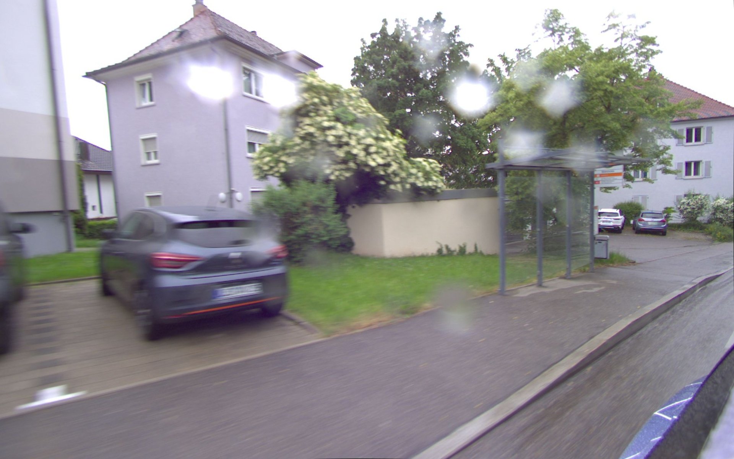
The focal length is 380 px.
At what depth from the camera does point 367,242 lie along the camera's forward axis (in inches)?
433

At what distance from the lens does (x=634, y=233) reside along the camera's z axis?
2608 centimetres

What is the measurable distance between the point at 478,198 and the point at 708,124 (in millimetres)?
31952

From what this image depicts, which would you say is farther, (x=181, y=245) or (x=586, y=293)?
(x=586, y=293)

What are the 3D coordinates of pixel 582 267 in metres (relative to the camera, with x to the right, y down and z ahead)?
(5.83, 1.08, 10.05)

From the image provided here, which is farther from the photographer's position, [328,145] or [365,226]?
[365,226]

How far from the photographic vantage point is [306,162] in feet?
30.8

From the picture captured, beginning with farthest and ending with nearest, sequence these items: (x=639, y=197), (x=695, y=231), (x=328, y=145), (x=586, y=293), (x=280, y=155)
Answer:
(x=639, y=197), (x=695, y=231), (x=280, y=155), (x=328, y=145), (x=586, y=293)

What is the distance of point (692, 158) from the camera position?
32.2 metres

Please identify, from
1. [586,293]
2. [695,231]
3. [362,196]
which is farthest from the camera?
[695,231]

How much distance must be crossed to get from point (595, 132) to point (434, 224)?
537cm

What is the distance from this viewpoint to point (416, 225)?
36.1 feet

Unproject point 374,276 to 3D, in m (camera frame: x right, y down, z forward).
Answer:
(0.22, 0.91, 6.96)

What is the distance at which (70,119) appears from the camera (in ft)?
37.4

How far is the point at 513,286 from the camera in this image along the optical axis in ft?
24.3

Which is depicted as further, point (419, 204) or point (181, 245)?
point (419, 204)

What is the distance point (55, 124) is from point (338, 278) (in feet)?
33.5

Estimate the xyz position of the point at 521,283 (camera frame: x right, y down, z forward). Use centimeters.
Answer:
(328, 115, 780)

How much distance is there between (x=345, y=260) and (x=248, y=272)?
386 centimetres

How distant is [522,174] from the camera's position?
41.2 ft

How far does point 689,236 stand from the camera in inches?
974

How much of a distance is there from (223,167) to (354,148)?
33.1ft

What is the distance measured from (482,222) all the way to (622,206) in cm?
2503
